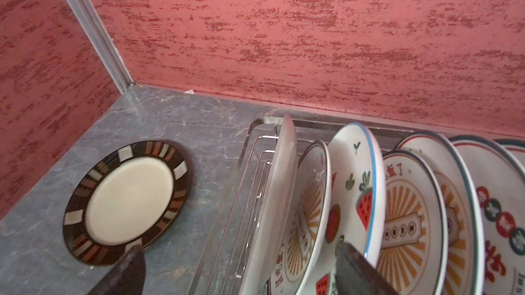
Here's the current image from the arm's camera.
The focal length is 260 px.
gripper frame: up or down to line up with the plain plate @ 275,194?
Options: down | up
down
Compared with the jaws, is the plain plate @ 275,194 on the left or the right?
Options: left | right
right
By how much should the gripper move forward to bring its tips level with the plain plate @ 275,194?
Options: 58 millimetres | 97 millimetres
97 millimetres
